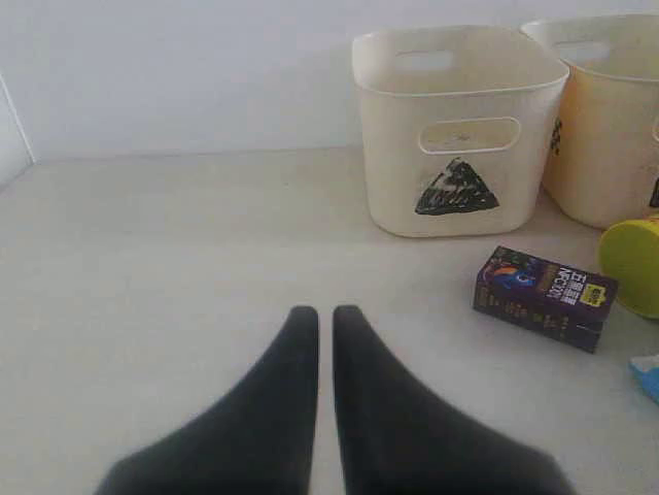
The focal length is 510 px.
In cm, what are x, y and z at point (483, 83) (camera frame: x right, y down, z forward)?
(18.8, -17.0, 61.4)

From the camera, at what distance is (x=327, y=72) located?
64.7 cm

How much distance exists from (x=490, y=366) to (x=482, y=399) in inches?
1.16

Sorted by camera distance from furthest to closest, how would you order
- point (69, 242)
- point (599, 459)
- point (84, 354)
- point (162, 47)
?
point (162, 47)
point (69, 242)
point (84, 354)
point (599, 459)

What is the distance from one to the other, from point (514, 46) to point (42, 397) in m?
0.549

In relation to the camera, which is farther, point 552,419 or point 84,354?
point 84,354

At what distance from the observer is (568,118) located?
465mm

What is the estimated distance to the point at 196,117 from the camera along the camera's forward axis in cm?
68.8

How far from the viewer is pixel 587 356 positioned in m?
0.351

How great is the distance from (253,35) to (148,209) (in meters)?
0.247

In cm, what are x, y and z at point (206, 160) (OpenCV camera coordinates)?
(-16.5, -8.7, 69.2)

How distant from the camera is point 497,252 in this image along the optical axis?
1.320ft

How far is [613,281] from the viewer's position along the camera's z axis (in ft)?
1.204

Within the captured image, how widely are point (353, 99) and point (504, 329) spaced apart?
38.8cm

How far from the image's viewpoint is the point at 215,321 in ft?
1.353

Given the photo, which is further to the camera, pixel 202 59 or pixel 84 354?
pixel 202 59

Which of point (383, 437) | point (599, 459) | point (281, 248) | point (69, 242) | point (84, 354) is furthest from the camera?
point (69, 242)

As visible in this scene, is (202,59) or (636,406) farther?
(202,59)

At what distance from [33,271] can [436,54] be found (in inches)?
19.92

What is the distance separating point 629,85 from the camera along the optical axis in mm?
401

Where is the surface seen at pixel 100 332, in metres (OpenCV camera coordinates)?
(-0.183, 0.087, 0.412)

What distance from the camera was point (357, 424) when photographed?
6.8 cm

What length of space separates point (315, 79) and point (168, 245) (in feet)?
0.948
